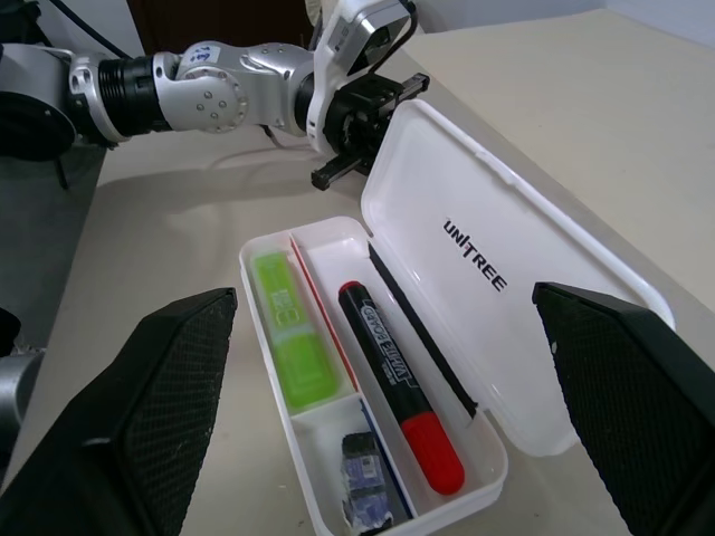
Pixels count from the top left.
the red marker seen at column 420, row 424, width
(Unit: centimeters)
1.6

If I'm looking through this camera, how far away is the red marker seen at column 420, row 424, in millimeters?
198

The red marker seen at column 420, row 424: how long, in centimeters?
12.1

